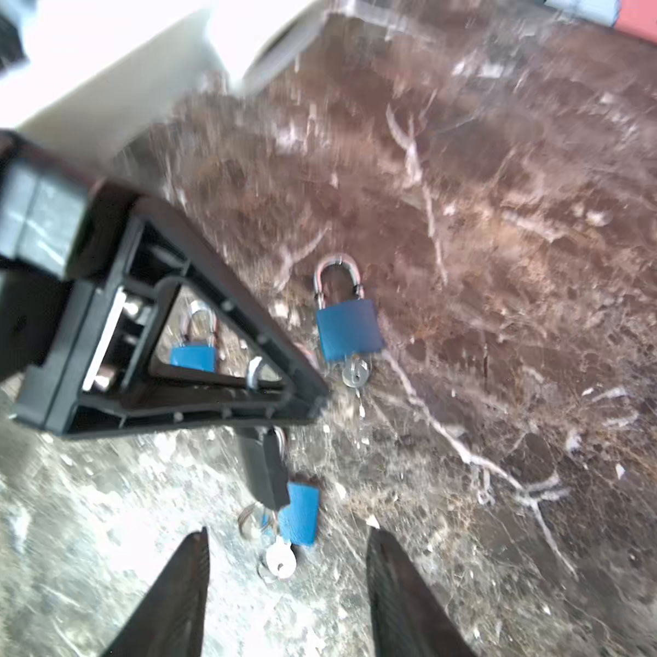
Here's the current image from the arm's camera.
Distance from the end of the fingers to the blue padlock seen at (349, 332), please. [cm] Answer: 19.5 centimeters.
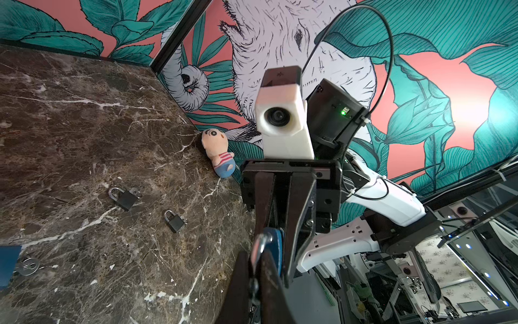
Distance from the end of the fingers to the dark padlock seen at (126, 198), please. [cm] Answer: 38.0 centimeters.
